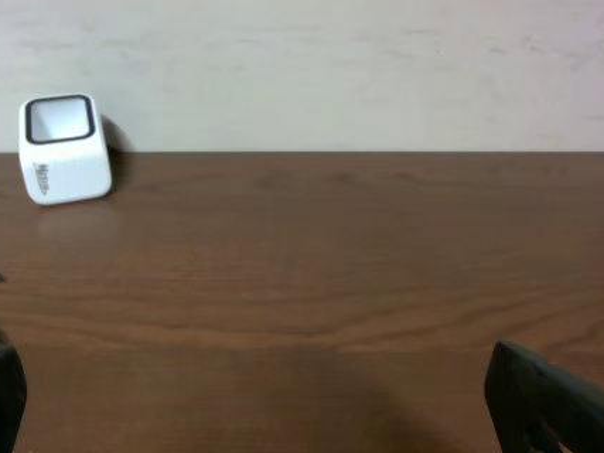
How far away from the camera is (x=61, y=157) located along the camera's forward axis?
1.459ft

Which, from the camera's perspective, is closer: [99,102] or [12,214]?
[12,214]

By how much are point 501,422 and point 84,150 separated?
1.510 ft

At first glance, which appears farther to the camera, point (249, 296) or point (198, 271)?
point (198, 271)

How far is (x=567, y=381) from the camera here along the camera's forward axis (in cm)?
8.1

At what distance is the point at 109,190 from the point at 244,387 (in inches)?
12.35

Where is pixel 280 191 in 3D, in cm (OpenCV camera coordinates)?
(-2.5, -3.9, 51.4)

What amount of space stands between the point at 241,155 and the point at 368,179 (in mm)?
167

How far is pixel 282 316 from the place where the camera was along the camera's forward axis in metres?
0.348

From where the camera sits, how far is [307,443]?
0.863 ft

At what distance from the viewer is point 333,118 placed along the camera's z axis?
58.5 centimetres

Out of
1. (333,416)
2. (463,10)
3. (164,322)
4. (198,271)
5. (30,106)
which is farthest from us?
(463,10)

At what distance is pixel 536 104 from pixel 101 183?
0.527 meters

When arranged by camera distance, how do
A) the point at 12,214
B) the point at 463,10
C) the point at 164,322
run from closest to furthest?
the point at 164,322 → the point at 12,214 → the point at 463,10

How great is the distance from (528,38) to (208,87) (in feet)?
1.228

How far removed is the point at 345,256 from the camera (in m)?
0.416

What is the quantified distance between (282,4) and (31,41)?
300mm

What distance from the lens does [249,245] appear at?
1.389 ft

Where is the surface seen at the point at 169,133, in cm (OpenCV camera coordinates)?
(-17.4, -12.1, 58.2)

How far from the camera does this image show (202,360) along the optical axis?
12.10 inches

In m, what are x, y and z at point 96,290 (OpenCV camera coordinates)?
(-0.168, 0.053, 0.360)

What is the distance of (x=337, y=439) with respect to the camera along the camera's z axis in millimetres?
267

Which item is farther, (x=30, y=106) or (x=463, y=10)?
(x=463, y=10)
